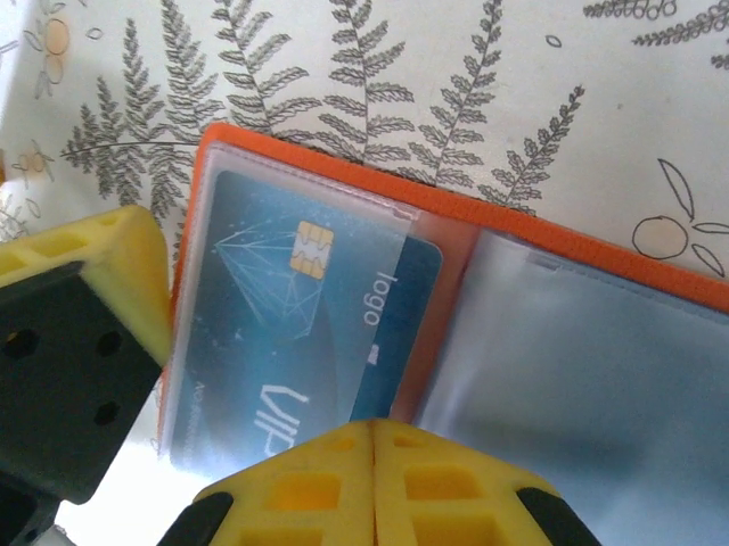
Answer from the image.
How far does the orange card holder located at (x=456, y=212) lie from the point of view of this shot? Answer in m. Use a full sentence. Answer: The distance from the camera to the orange card holder located at (x=456, y=212) is 0.093 m.
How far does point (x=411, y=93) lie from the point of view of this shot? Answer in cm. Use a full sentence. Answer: The estimated depth of point (x=411, y=93) from the camera is 9.5 cm.
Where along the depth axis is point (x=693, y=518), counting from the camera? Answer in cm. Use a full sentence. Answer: The range from the camera to point (x=693, y=518) is 8.3 cm.
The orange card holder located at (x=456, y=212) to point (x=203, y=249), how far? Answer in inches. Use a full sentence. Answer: The orange card holder located at (x=456, y=212) and point (x=203, y=249) sit about 2.8 in from each other.
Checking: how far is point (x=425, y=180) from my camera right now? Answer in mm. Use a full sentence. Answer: Point (x=425, y=180) lies at roughly 97 mm from the camera.
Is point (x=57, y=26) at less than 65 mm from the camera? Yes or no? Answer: No
